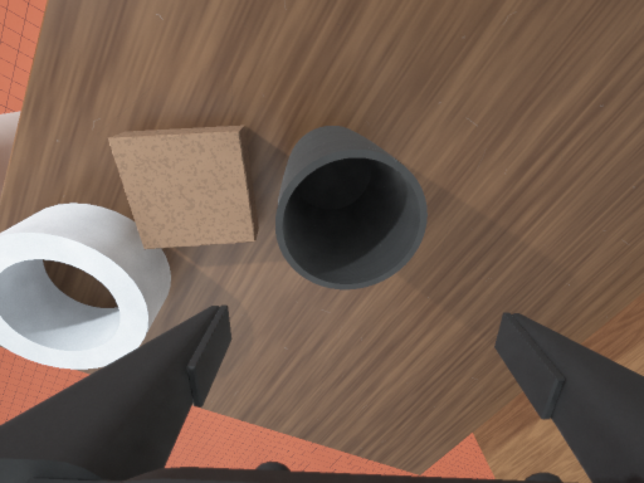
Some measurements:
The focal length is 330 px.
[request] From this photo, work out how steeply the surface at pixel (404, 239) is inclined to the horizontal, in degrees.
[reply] 89
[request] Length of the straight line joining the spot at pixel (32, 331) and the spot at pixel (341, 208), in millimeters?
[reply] 237
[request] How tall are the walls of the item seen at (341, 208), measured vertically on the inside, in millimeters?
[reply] 93
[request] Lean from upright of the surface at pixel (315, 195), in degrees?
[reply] 90
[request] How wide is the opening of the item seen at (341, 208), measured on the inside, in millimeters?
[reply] 65
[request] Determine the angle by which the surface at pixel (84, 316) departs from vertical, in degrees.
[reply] 0
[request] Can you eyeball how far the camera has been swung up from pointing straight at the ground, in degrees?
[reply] 28
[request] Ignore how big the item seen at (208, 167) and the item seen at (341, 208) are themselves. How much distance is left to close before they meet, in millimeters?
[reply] 24
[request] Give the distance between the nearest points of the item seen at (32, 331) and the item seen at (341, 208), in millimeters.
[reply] 109
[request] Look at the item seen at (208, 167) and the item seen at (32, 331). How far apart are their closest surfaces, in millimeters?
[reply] 4
